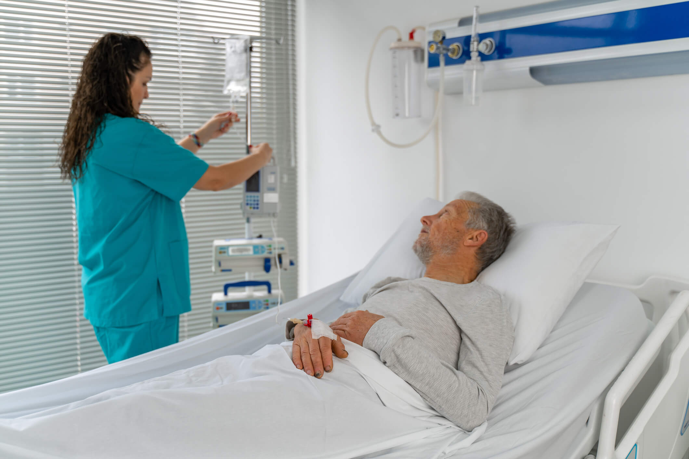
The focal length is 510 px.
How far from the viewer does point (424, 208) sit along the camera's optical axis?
6.36ft

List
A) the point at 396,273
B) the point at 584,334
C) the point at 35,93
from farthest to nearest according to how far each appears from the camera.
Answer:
1. the point at 35,93
2. the point at 396,273
3. the point at 584,334

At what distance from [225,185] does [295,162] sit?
1.22 meters

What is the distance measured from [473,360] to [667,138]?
963mm

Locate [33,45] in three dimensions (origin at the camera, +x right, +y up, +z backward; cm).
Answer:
(-142, 84, -234)

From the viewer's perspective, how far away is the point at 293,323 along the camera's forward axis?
4.63 ft

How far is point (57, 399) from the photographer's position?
129cm

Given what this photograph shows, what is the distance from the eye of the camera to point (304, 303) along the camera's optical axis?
188 centimetres

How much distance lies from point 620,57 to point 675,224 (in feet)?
1.76

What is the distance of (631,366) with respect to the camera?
3.70ft

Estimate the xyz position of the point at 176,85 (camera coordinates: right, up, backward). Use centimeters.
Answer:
(-89, 77, -272)

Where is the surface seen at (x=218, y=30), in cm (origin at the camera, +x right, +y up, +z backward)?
(-69, 110, -282)

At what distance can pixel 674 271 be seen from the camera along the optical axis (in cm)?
160

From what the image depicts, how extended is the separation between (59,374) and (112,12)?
1813 millimetres

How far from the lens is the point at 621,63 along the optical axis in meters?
1.58

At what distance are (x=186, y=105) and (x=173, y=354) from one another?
165 centimetres

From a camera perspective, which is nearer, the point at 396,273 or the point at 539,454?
the point at 539,454

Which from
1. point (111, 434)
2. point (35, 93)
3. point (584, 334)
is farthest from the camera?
point (35, 93)

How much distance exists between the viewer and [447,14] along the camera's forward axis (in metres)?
2.08

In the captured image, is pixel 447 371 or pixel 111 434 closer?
pixel 111 434

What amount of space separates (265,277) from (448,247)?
170cm

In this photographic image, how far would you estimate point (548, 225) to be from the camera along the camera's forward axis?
1.62 meters

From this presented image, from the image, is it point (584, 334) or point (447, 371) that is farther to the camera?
point (584, 334)
